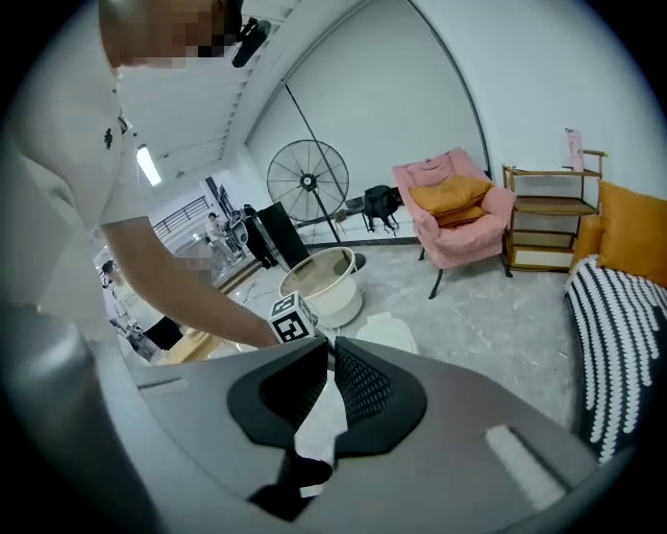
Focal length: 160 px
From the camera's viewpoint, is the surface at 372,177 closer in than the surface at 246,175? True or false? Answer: true
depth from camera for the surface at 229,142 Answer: 252 cm
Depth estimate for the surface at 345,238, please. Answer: 226 cm
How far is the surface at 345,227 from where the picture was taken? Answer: 215 cm
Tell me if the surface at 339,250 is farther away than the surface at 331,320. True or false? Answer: true
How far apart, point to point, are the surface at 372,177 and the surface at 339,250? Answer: 102 cm
